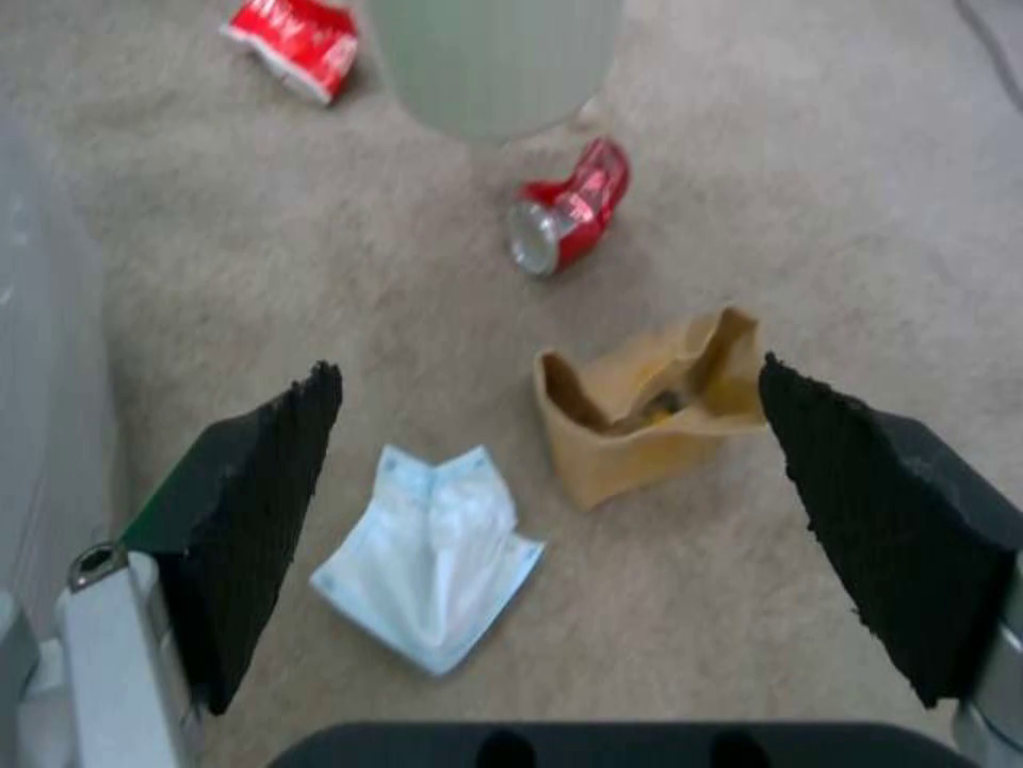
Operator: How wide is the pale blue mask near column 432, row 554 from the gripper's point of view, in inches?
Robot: 4.0 inches
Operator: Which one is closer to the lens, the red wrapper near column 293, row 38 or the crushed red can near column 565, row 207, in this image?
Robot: the crushed red can
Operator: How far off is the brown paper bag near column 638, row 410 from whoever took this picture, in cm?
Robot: 37.4 centimetres
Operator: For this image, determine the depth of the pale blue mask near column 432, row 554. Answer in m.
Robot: 0.302 metres
